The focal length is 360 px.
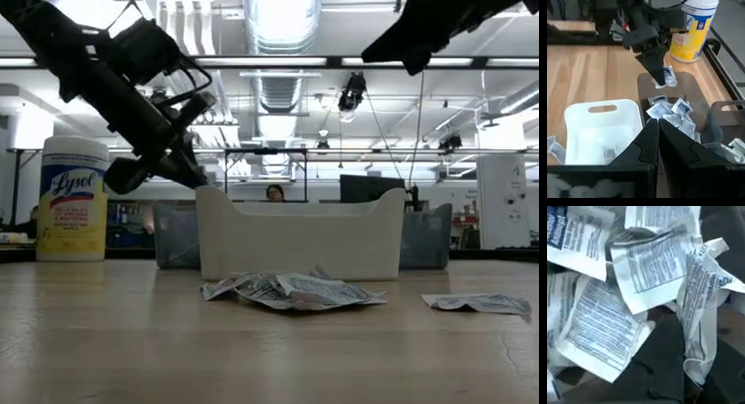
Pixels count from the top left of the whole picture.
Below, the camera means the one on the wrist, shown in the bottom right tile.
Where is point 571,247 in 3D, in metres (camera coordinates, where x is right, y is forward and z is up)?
(-0.034, 0.165, 0.027)

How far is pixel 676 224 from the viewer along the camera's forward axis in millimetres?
184

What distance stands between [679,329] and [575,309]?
76 millimetres

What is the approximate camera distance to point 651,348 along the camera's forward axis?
84 millimetres

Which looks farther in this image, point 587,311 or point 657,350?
point 587,311

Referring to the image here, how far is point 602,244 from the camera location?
17.1 cm

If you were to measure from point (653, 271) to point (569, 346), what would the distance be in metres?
0.055

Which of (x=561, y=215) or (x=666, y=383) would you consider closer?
(x=666, y=383)

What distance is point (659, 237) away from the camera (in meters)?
0.179

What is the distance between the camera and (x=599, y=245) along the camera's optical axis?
17.0 cm

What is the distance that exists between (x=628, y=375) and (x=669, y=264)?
0.118 meters

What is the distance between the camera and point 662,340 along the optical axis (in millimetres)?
89

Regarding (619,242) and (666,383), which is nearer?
(666,383)

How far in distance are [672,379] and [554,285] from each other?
0.344 ft

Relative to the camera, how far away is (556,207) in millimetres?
168

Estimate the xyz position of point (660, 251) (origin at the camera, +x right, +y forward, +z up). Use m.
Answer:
(0.007, 0.180, 0.027)

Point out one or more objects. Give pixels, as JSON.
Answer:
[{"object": "single packet", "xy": [700, 308]}]

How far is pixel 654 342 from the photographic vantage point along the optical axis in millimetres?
87
